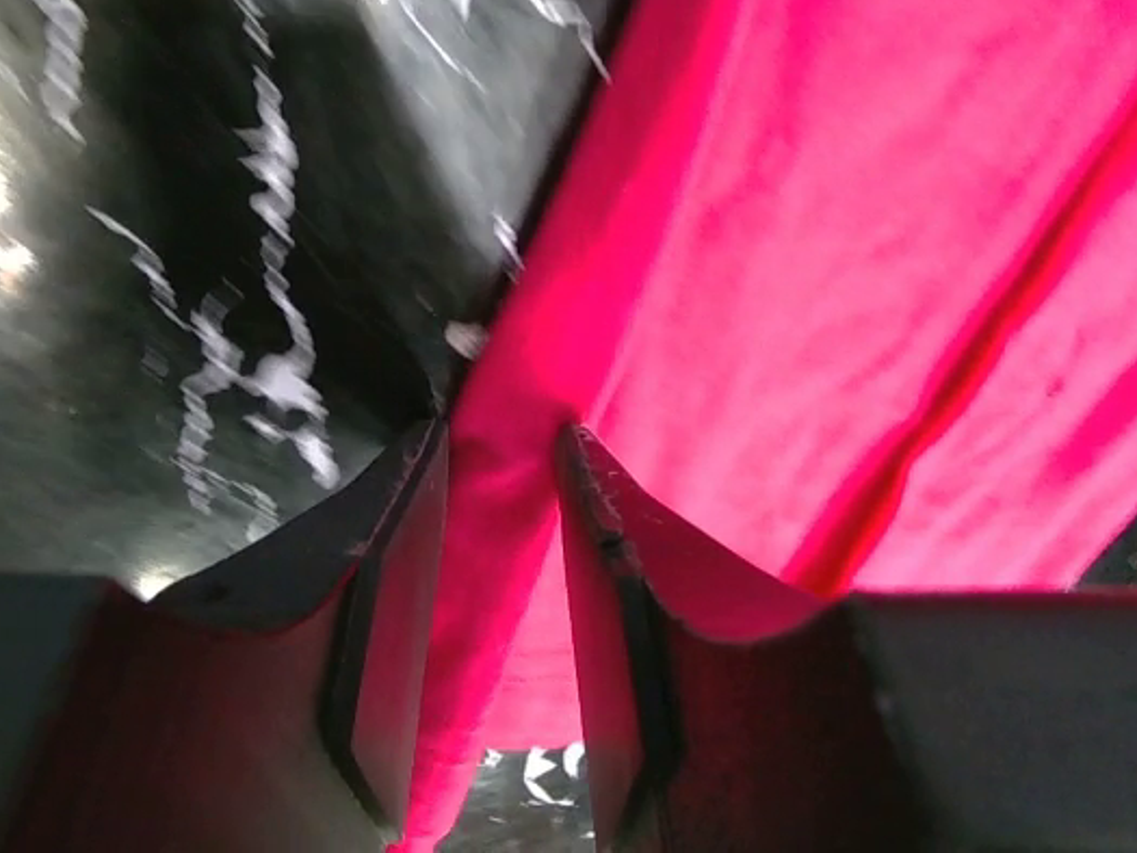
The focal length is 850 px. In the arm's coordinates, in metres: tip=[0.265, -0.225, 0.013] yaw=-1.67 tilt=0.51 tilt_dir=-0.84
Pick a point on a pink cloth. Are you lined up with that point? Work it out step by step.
Pink cloth: at (856, 284)
Spot straight below the gripper: (489, 441)
Error right in the picture ≈ 0.077 m
Error up in the picture ≈ 0.020 m
Picture right, in the arm's axes = (cos(yaw), sin(yaw)) = (cos(-1.67), sin(-1.67)) = (-0.099, -0.995)
Picture up, in the arm's axes = (-sin(yaw), cos(yaw)) = (0.995, -0.099)
Move = error right × picture right + error up × picture up = 0.077 × (-0.099, -0.995) + 0.020 × (0.995, -0.099) = (0.012, -0.079) m
New position = tip + move = (0.265, -0.225) + (0.012, -0.079) = (0.277, -0.304) m
Length of the move = √(0.012² + (-0.079)²) = 0.080 m
Lined up (within 0.02 m)? 0.080 ≥ 0.02, so no
